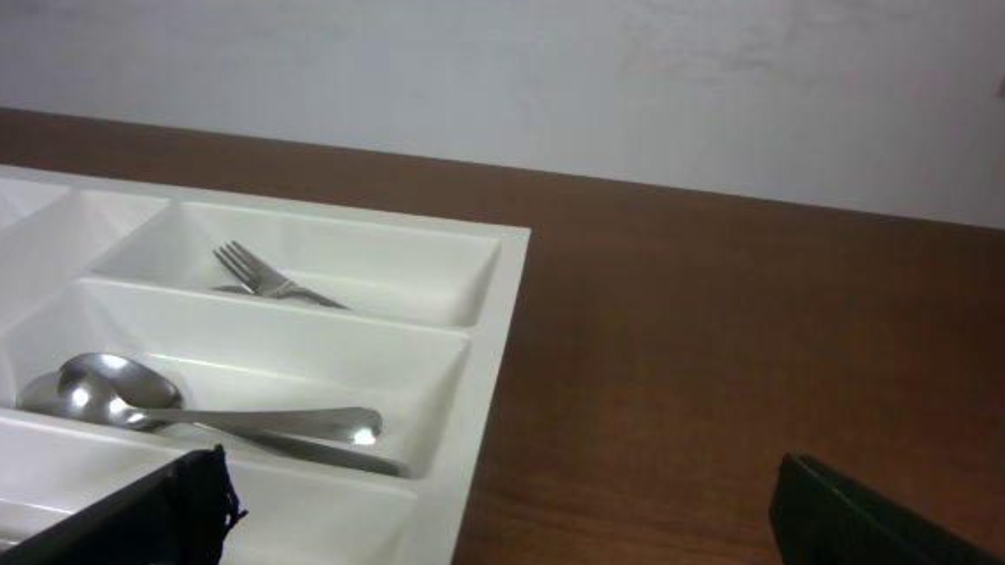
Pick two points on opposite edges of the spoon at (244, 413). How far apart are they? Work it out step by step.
True size ≈ 18.8 cm
Opposite edges: (38, 377), (375, 437)
Apparent size = √((375 − 38)² + (437 − 377)²) = 342 px
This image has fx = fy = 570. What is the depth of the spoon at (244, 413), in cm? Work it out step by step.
Distance from the camera = focal length × true size / apparent size = 570 × 18.8 / 342 = 31.3 cm
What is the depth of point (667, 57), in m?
0.541
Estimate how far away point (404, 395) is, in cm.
34.5
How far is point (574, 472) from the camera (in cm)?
30.6
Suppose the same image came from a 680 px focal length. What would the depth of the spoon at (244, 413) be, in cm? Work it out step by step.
Distance from the camera = focal length × true size / apparent size = 680 × 18.8 / 342 = 37.4 cm
